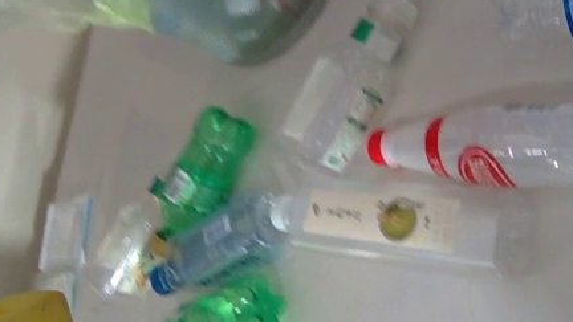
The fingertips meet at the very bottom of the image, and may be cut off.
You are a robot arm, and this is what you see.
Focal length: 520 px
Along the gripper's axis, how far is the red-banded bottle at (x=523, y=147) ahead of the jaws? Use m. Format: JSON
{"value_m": 0.206}
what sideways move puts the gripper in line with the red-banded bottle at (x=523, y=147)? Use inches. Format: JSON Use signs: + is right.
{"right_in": 4.6}
